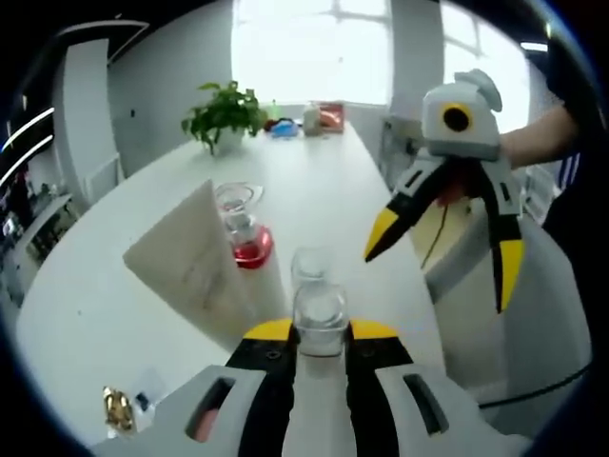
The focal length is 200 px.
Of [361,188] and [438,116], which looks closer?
[438,116]

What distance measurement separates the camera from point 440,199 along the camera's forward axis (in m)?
0.187

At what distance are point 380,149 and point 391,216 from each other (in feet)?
7.498

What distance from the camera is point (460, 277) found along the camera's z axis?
0.223 m

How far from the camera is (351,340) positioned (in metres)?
0.081

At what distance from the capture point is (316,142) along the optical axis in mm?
897

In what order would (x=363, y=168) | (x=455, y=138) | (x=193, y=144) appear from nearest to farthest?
(x=455, y=138), (x=363, y=168), (x=193, y=144)

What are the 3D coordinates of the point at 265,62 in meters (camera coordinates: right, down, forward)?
(-0.489, -1.829, 1.647)

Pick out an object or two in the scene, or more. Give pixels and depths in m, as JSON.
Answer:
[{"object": "bottles", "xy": [319, 319], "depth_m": 0.091}]

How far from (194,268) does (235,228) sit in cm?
4.8

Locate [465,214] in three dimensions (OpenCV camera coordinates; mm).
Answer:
(1852, -154, 1866)

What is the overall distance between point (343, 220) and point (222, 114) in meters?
0.642

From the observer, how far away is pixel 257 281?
143 mm

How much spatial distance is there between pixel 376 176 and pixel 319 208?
0.252 meters

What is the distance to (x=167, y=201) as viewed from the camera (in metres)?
0.473

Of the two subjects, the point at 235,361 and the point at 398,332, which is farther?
the point at 398,332

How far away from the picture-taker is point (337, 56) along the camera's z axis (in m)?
1.597

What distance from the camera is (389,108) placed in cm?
183.4
